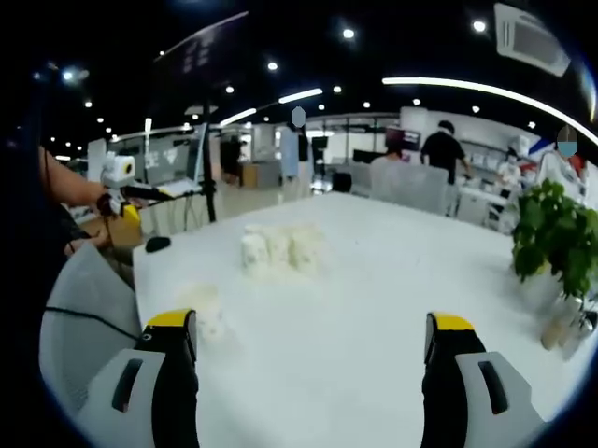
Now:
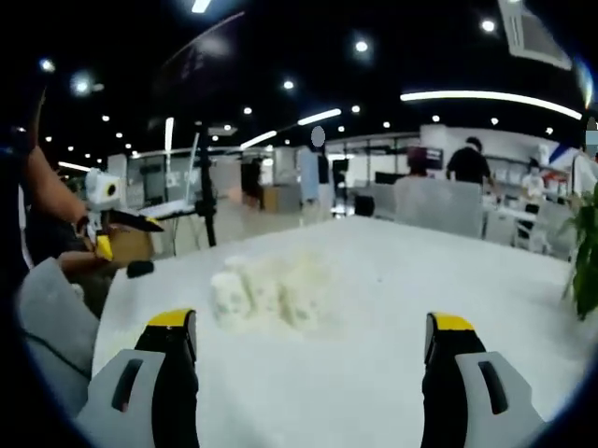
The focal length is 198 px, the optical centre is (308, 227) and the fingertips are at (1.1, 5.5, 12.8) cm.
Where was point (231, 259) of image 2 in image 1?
[249, 226]
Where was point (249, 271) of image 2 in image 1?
[267, 234]
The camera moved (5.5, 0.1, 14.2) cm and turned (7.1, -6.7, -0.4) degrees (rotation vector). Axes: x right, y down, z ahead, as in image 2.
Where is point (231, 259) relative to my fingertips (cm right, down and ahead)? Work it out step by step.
In image 1: (249, 226)
Lens distortion: too large to triangulate
Estimated depth ≈ 33.8 cm
Right of the camera ≈ -14.1 cm
Down from the camera ≈ 6.0 cm
Offset = (right, down, depth) - fingertips = (-14.1, 6.0, 33.8) - (1.1, 5.5, 12.8) = (-15.2, 0.5, 21.0) cm
If I closed now, would that point be between the fingertips? no
